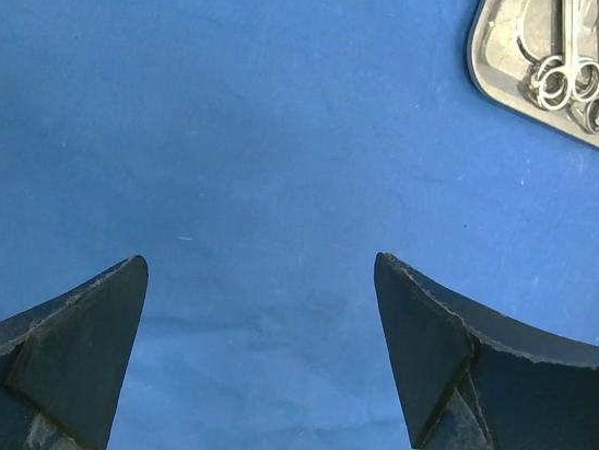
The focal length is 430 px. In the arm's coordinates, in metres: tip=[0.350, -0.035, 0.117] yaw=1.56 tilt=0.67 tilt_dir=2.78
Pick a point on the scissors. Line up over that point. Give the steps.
Scissors: at (567, 78)
Spot straight below the gripper: (220, 195)
Error right in the image ≈ 0.237 m
Error up in the image ≈ 0.071 m
Image right, in the arm's axes = (cos(yaw), sin(yaw)) = (cos(1.56), sin(1.56)) = (0.011, 1.000)
Image up, in the arm's axes = (-sin(yaw), cos(yaw)) = (-1.000, 0.011)
Move = error right * image right + error up * image up = 0.237 * (0.011, 1.000) + 0.071 * (-1.000, 0.011) = (-0.068, 0.238) m
New position = tip + move = (0.350, -0.035) + (-0.068, 0.238) = (0.282, 0.203) m
Length of the move = sqrt((-0.068)^2 + 0.238^2) = 0.248 m
Lined up before the move (within 0.02 m)? 0.248 >= 0.02, so no
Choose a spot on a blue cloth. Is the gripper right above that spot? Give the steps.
Blue cloth: at (242, 105)
Spot straight below the gripper: (220, 195)
Error right in the image ≈ 0.013 m
Error up in the image ≈ 0.051 m
Image right, in the arm's axes = (cos(yaw), sin(yaw)) = (cos(1.56), sin(1.56)) = (0.011, 1.000)
Image up, in the arm's axes = (-sin(yaw), cos(yaw)) = (-1.000, 0.011)
Move = error right * image right + error up * image up = 0.013 * (0.011, 1.000) + 0.051 * (-1.000, 0.011) = (-0.051, 0.014) m
New position = tip + move = (0.350, -0.035) + (-0.051, 0.014) = (0.299, -0.021) m
Length of the move = sqrt((-0.051)^2 + 0.014^2) = 0.053 m
Lined up (within 0.02 m)? 0.053 >= 0.02, so no
